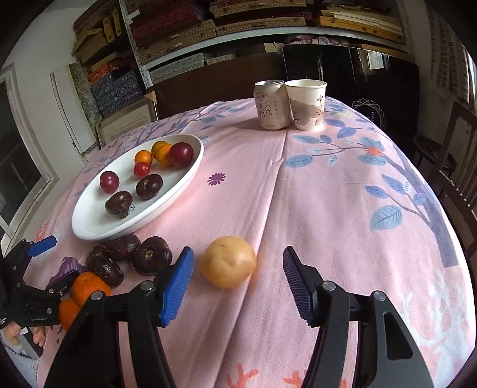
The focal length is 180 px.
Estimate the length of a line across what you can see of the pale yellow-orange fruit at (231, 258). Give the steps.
True size ~ 3.9 cm
Edges: (209, 281), (247, 242)
Size in the image = sqrt((247 - 209)**2 + (281 - 242)**2) = 54 px
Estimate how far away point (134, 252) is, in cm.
16.0
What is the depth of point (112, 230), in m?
0.159
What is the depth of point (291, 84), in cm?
26.6
